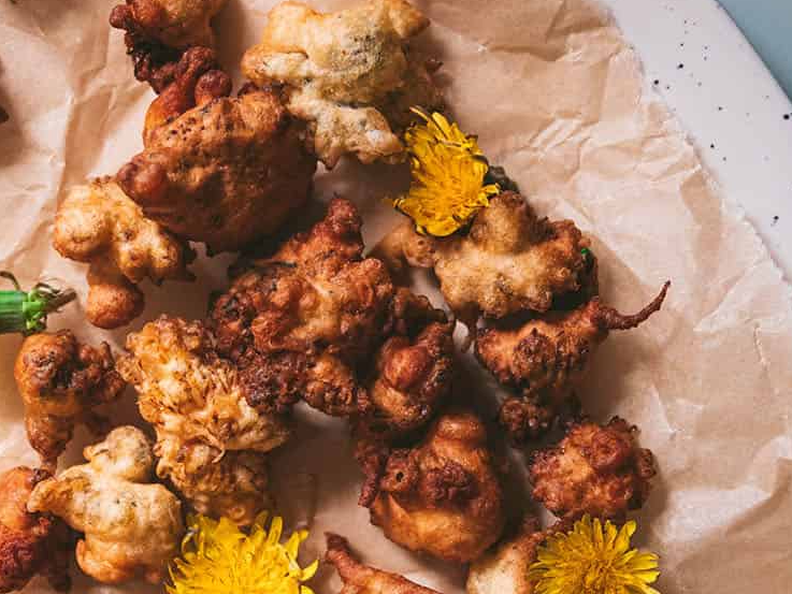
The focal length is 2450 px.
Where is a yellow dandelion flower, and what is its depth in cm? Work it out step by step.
Pixel: (238, 574)
Edges: (166, 590), (313, 563)
Size in the image = sqrt((313 - 166)^2 + (590 - 563)^2) = 149 px
Physical size: about 2.5 cm
Depth = focal length * physical size / size in the image = 2450 * 2.5 / 149 = 41.1 cm
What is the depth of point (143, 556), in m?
0.408
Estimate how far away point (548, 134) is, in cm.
41.0
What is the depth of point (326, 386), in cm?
40.0
